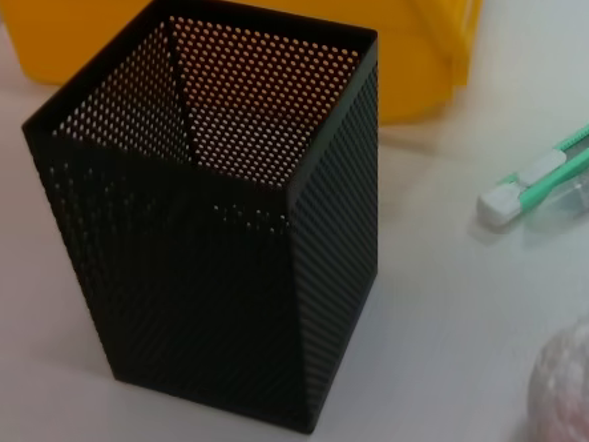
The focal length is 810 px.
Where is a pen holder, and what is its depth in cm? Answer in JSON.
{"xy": [206, 153], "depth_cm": 28.9}
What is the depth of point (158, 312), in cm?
23.7
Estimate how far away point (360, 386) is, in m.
0.273
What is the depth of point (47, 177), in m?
0.212
